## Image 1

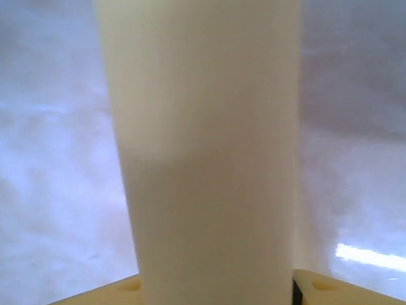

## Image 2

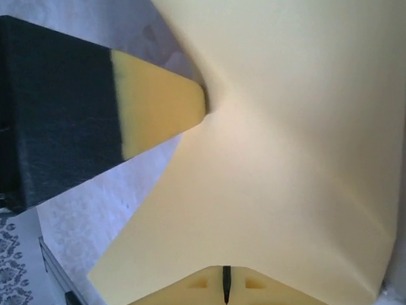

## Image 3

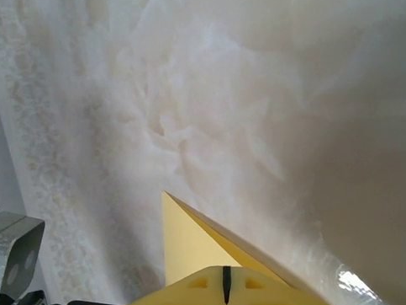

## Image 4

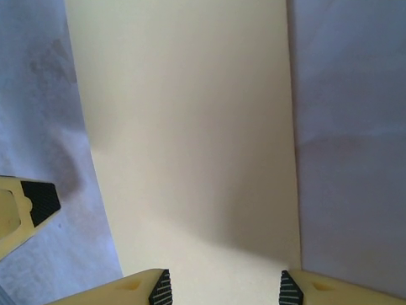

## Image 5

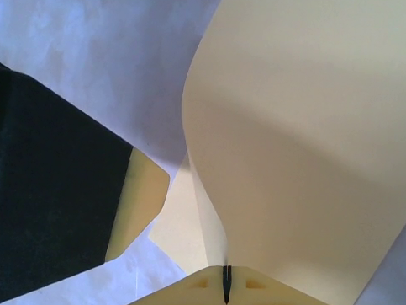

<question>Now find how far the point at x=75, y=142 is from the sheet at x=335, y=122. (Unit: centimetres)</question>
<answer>9.0</answer>
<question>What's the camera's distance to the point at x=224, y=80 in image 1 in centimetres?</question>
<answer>4.9</answer>
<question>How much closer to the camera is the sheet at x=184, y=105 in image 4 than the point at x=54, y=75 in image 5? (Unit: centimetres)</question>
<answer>13.5</answer>
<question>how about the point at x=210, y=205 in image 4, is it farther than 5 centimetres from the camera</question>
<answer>Yep</answer>
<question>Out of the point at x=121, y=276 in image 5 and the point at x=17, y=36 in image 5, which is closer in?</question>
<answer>point at x=121, y=276 in image 5</answer>
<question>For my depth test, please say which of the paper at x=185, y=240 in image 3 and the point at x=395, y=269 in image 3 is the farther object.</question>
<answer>paper at x=185, y=240 in image 3</answer>
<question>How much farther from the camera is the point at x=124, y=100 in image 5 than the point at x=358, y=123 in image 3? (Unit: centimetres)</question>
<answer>11.6</answer>
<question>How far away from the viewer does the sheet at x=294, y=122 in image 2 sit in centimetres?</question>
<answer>10.1</answer>
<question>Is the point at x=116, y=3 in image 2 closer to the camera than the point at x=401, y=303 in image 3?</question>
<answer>Nope</answer>
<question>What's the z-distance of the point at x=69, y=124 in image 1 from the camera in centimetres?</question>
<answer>20.7</answer>
